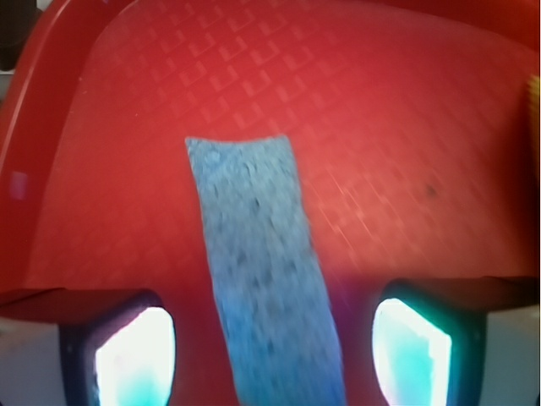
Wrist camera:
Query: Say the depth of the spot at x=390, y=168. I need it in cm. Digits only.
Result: 10.3
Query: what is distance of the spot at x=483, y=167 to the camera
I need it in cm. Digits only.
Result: 9.9
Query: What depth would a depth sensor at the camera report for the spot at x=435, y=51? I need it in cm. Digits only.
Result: 10.7
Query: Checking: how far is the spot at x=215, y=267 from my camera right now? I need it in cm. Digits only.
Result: 10.1
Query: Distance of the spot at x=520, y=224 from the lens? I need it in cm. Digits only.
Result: 9.4
